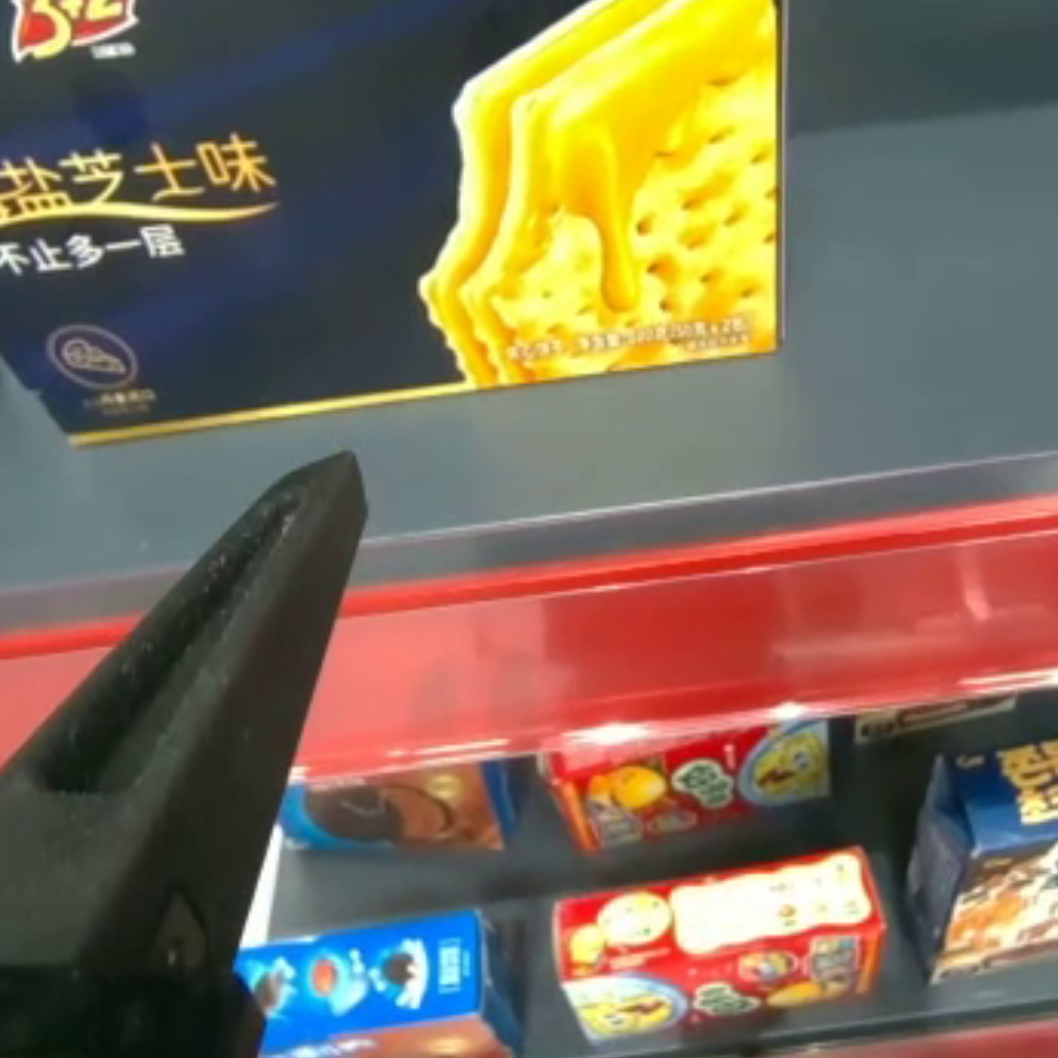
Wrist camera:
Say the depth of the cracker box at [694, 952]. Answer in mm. About 444mm from the camera.
